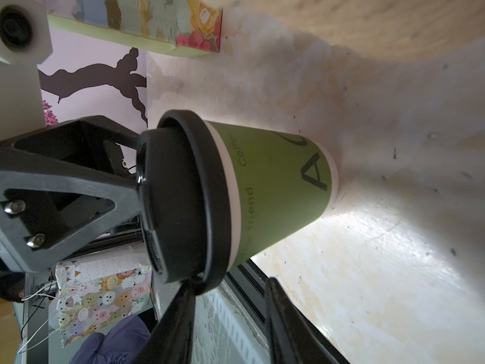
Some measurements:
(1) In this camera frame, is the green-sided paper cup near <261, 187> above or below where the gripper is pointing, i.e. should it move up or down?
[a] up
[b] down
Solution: [a]
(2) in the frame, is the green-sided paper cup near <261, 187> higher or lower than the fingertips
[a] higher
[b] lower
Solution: [a]
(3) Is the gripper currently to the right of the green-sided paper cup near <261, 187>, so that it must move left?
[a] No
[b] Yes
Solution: [a]
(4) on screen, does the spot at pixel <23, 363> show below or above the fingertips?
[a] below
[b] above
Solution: [a]
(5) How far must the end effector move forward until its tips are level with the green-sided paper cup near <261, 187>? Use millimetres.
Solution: 19 mm
